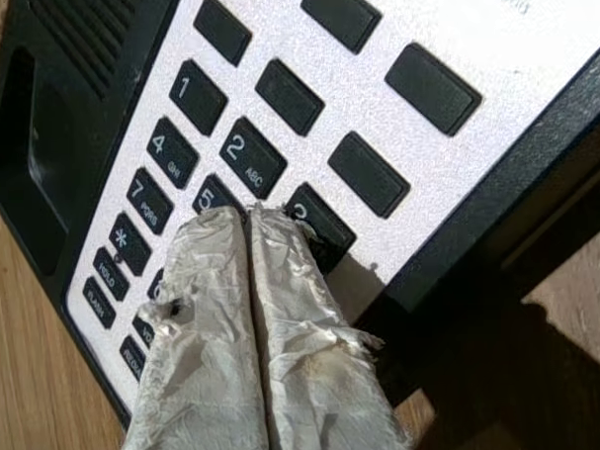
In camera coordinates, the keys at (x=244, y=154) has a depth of 13.9 cm.
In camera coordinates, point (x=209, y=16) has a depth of 14.0 cm.
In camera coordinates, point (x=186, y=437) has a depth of 7.9 cm.
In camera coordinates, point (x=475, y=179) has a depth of 10.9 cm.
